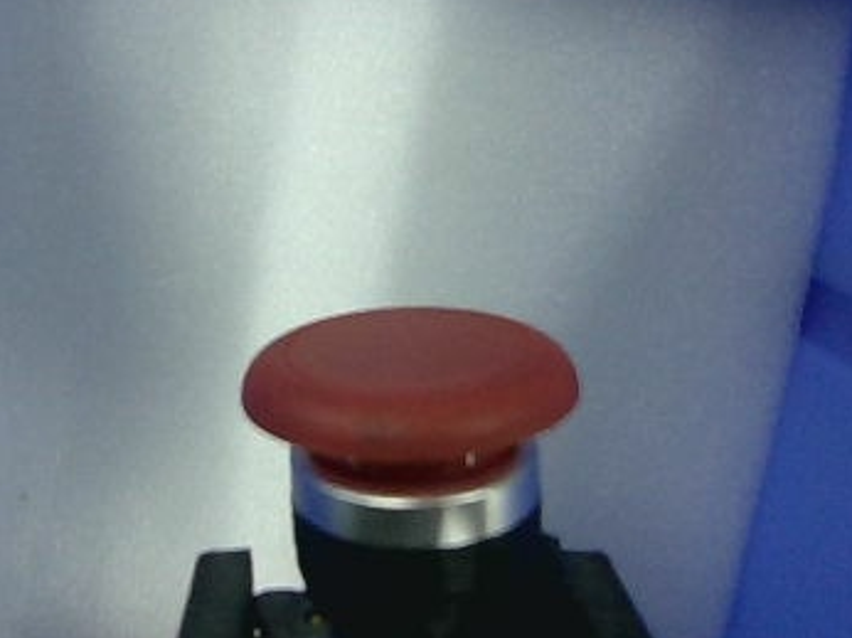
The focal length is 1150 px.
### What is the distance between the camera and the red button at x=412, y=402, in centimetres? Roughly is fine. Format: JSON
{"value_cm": 13}

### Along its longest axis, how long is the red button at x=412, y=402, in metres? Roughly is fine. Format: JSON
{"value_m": 0.04}

